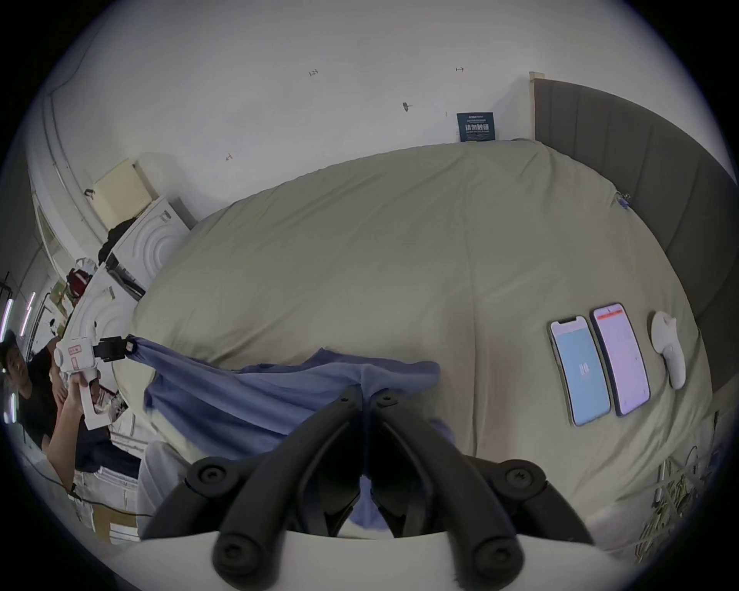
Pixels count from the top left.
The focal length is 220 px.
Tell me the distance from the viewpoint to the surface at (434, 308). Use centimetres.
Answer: 29.1 cm
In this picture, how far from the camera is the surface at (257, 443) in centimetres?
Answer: 20.9 cm
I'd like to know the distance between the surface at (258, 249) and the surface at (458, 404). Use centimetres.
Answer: 57.7 cm
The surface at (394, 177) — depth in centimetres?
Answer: 56.9 cm
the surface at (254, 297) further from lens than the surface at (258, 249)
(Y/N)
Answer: N
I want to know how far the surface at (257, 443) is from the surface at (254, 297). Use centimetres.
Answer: 29.3 cm
